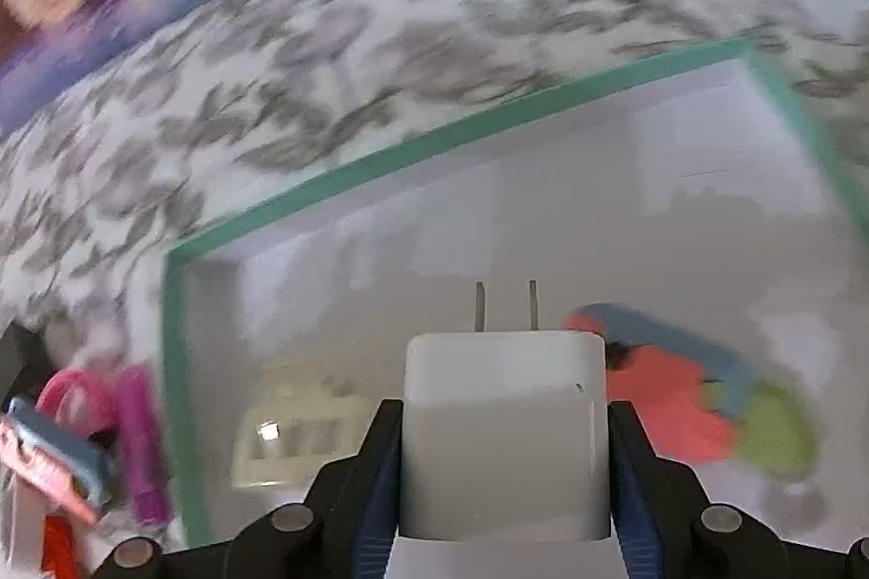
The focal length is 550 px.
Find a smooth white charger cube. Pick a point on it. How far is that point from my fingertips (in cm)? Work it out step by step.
Where the fingertips would meet: pixel (503, 421), depth ≈ 12.9 cm
Smooth white charger cube: pixel (506, 415), depth ≈ 10.3 cm
Ahead = object depth - fingertip depth = 10.3 - 12.9 = -2.6 cm
Right of the fingertips ≈ 0.0 cm
Down from the fingertips ≈ -0.9 cm
Straight-line distance = √(ahead² + right² + down²) = √((-2.6)² + 0.0² + (-0.9)²) = 2.8 cm
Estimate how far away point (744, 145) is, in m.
0.229
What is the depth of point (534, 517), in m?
0.097
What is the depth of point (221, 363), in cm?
22.9
